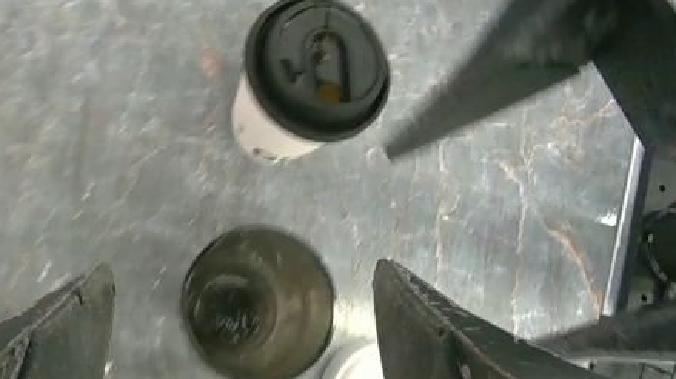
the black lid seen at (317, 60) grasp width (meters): 0.09
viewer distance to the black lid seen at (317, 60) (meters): 0.34
